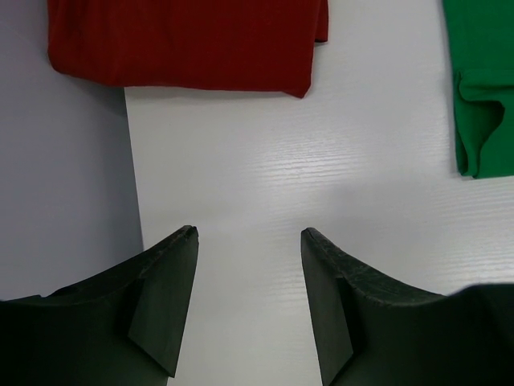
Q: The green cloth seen at (480,24), left of the hand or right of it?
A: Right.
Q: How far forward, along the gripper's axis, is the green cloth seen at (480,24) from the tips of the jaws?
A: 19.0 cm.
